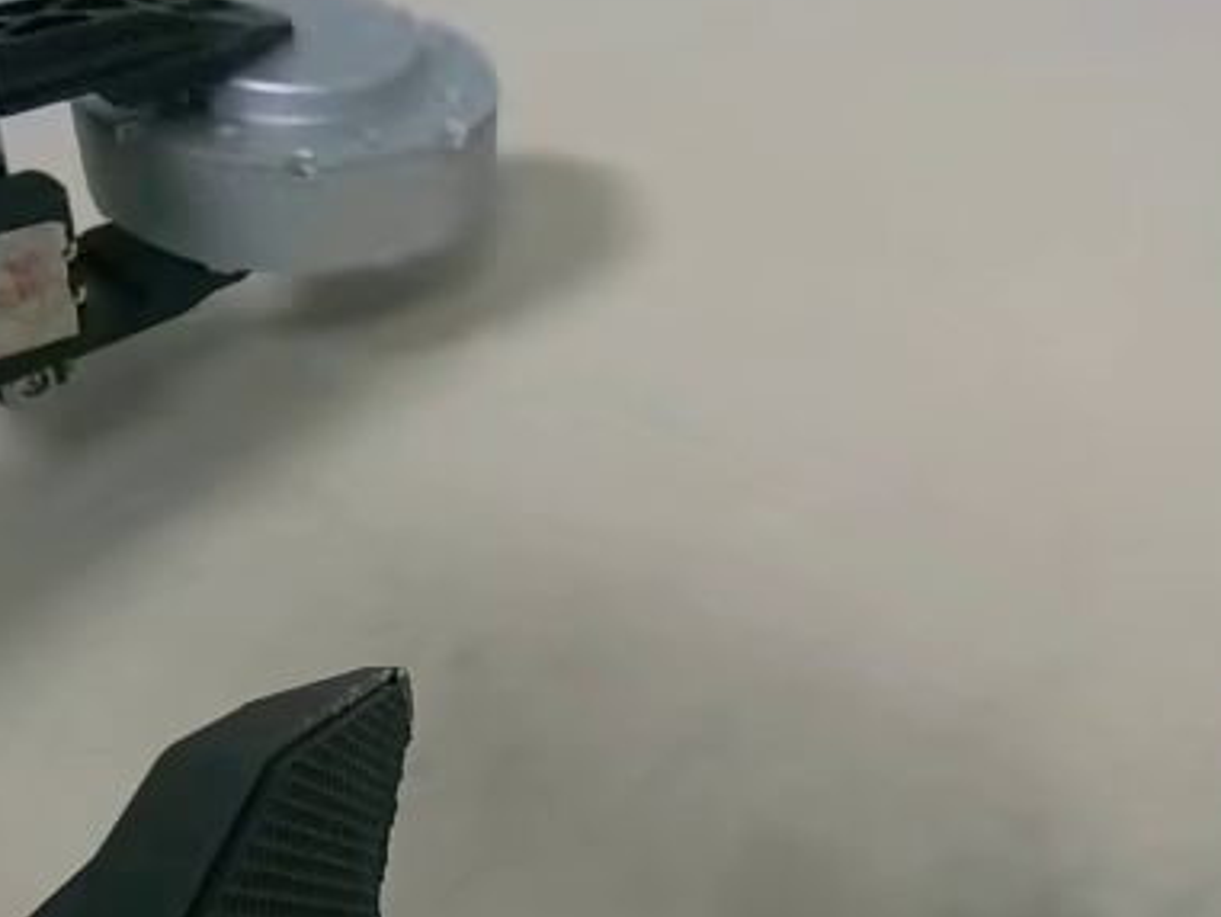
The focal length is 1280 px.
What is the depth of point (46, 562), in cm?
26.3
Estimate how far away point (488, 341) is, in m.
0.293
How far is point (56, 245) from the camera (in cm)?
22.4
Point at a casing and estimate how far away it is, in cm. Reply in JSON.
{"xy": [283, 113], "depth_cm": 24.5}
